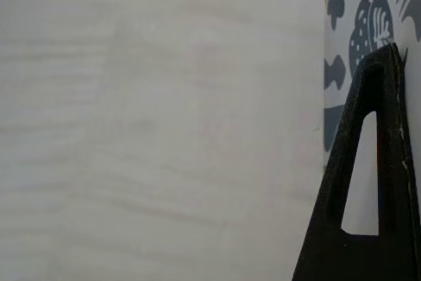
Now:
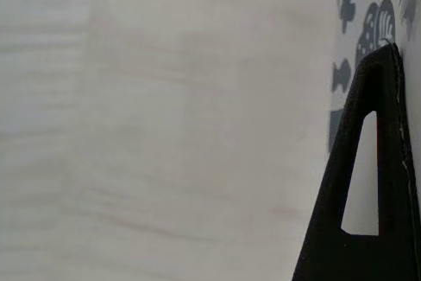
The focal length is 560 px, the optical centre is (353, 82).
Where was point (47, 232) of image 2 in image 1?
[51, 216]
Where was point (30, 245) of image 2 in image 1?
[32, 229]
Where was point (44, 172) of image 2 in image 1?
[55, 161]
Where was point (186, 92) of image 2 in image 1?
[202, 92]
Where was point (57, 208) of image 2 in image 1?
[65, 194]
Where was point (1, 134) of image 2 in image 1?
[16, 127]
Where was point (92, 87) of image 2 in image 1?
[111, 88]
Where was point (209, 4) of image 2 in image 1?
[224, 23]
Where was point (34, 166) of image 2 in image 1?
[46, 155]
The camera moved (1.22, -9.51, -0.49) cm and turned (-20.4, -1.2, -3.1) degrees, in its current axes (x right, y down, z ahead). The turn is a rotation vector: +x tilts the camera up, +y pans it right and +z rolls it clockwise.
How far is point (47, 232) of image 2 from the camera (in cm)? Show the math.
In image 1: (51, 216)
Lens distortion: too large to triangulate
Estimated depth ≈ 22.9 cm
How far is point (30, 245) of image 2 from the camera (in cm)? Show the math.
In image 1: (32, 229)
Lens distortion: too large to triangulate
Estimated depth ≈ 22.6 cm
